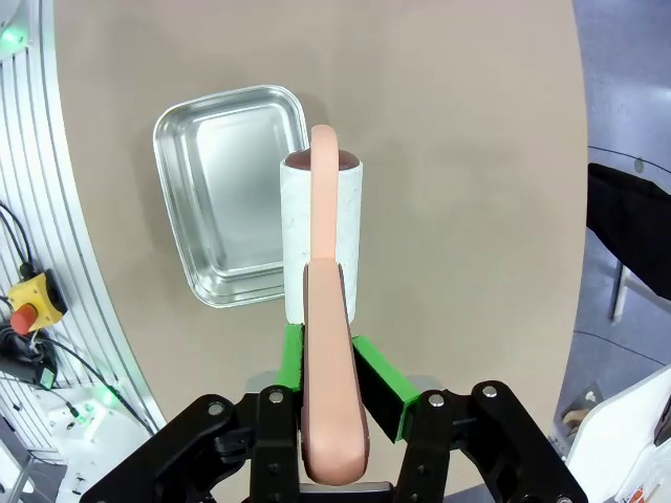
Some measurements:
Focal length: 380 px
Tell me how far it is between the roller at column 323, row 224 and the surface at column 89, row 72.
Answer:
About 32 centimetres.
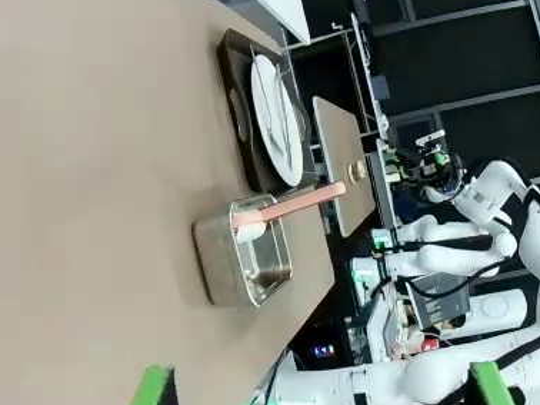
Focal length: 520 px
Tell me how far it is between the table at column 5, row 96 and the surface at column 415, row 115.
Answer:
About 389 centimetres.
